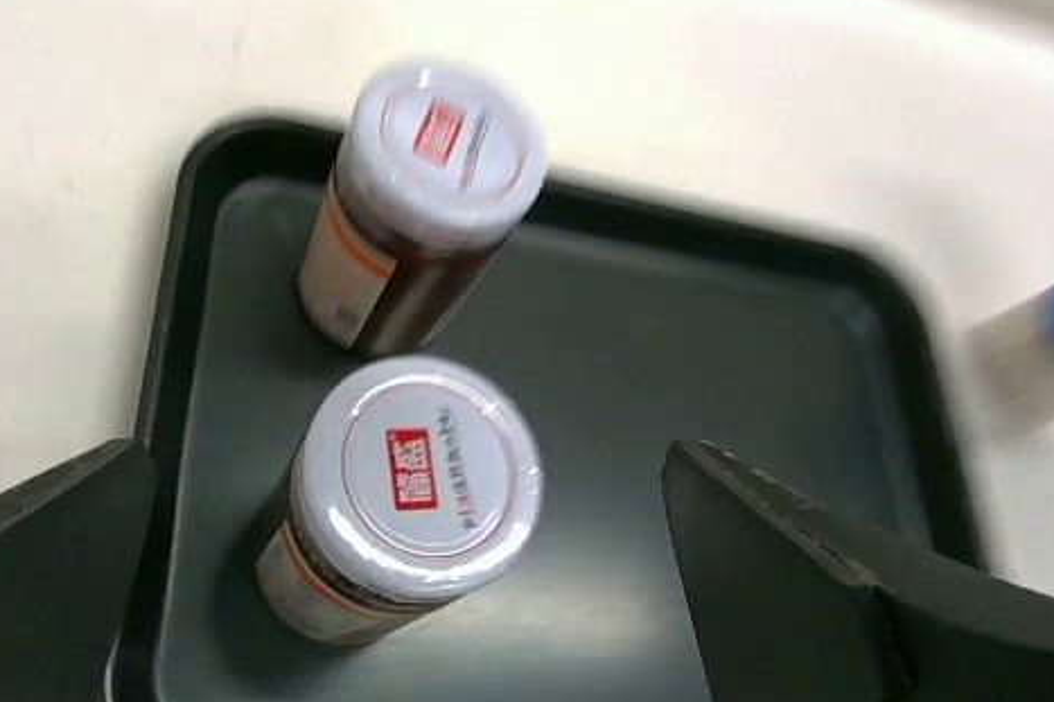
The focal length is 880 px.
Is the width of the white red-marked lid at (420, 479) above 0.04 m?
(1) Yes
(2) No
(1) Yes
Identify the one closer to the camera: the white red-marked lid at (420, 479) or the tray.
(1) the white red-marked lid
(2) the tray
(1) the white red-marked lid
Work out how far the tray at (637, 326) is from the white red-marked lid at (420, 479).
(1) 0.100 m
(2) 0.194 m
(2) 0.194 m
